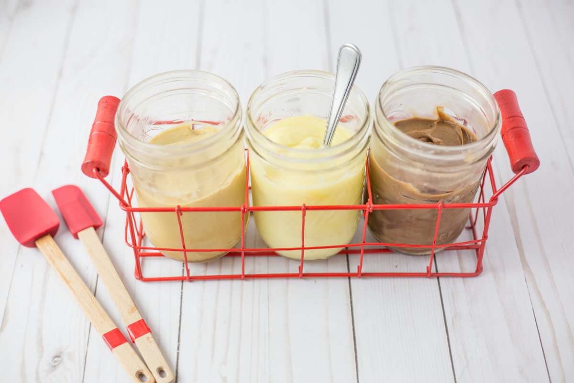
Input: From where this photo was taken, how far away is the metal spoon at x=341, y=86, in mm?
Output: 586 mm
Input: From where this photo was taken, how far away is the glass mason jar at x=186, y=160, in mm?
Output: 588 mm
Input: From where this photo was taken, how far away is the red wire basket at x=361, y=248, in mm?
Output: 652 mm
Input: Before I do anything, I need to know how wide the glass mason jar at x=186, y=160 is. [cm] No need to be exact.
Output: 7 cm
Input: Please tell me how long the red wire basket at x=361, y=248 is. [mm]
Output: 269 mm
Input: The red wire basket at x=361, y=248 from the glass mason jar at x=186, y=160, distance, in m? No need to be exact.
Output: 0.14 m
